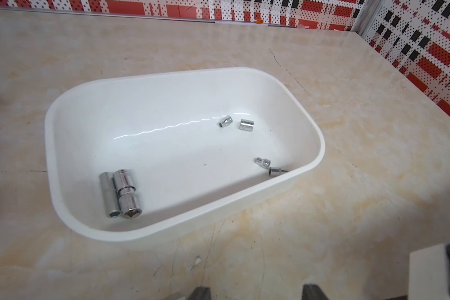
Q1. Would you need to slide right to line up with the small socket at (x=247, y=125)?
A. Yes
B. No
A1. B

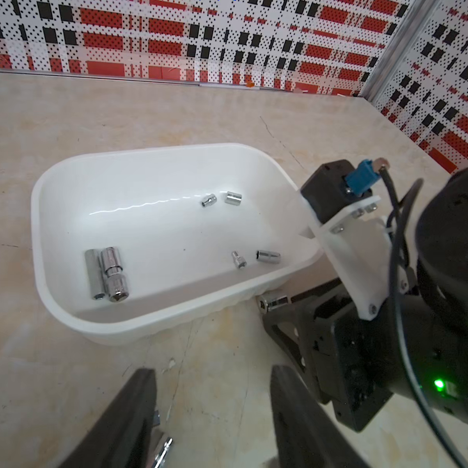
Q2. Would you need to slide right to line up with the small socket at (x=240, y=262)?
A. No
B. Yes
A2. B

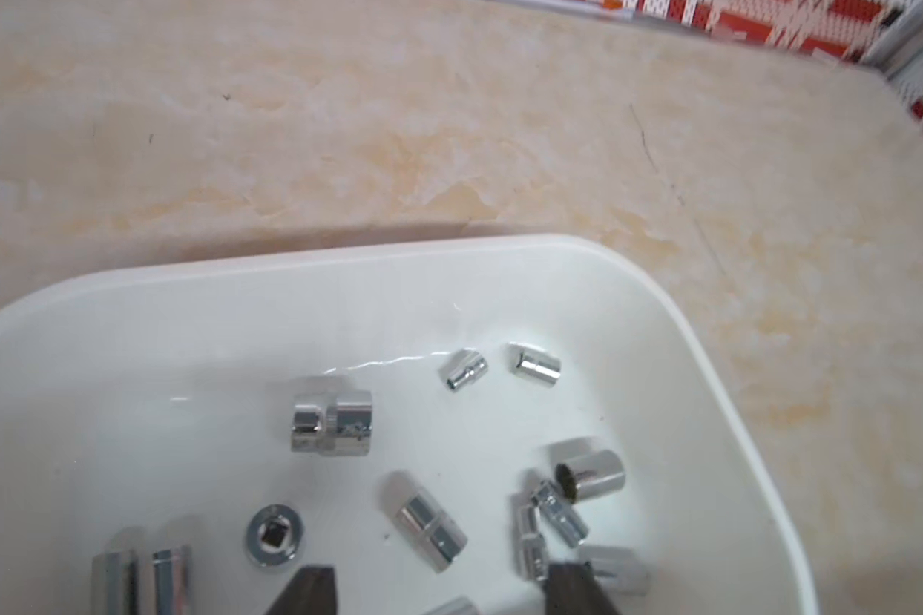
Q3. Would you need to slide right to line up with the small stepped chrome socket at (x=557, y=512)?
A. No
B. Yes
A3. B

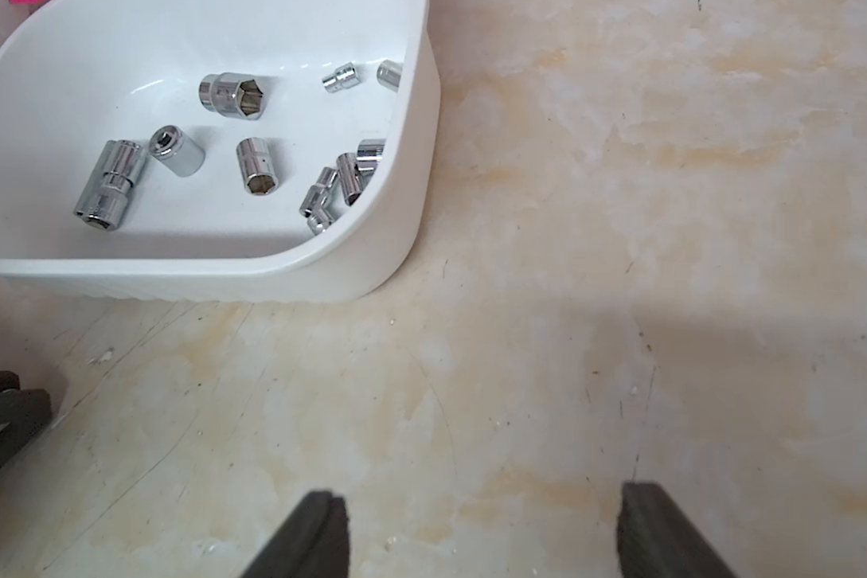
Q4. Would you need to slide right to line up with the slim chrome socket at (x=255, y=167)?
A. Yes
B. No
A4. B

